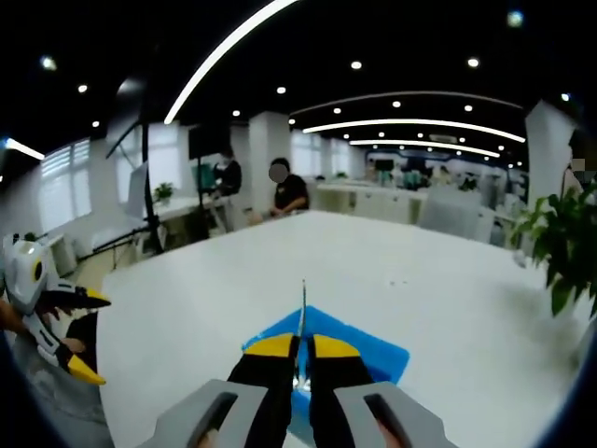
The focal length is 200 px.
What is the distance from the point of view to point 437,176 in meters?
3.944

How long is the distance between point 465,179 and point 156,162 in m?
7.151

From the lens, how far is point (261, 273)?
0.494m

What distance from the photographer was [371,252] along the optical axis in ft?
1.968

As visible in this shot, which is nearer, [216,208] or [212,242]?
[212,242]

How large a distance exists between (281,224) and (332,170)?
499.0 centimetres

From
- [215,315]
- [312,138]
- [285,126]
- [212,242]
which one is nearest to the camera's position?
[215,315]

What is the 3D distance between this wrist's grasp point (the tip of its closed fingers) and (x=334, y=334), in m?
0.151

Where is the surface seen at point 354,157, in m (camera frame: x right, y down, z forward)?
(1.522, -2.287, 5.119)

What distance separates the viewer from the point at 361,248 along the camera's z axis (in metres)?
0.627

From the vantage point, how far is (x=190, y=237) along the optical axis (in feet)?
7.511

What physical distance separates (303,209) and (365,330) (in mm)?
1939

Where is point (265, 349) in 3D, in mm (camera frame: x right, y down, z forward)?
(-17, 54, 84)

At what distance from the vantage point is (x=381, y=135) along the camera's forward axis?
453.6 cm

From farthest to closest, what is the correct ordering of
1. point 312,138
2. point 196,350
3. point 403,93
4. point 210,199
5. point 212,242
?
1. point 312,138
2. point 403,93
3. point 210,199
4. point 212,242
5. point 196,350

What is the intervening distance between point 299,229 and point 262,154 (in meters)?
3.295

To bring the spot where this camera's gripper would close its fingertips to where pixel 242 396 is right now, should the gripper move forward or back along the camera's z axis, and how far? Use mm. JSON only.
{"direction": "back", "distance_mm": 79}

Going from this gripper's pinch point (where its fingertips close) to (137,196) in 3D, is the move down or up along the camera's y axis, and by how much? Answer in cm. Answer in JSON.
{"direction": "up", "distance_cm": 23.2}

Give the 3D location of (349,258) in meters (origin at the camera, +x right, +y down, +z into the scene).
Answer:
(0.141, 0.059, 0.566)

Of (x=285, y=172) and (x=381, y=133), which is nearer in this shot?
(x=285, y=172)

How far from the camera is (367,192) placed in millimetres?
2545

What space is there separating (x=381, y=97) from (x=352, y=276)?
3.857 metres

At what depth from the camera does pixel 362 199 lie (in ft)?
8.589

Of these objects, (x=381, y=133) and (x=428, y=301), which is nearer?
(x=428, y=301)

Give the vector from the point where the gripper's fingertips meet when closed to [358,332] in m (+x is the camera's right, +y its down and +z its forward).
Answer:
(0.070, 0.060, 0.100)

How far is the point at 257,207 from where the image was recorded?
4.098 m

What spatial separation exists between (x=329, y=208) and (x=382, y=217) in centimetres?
123.6
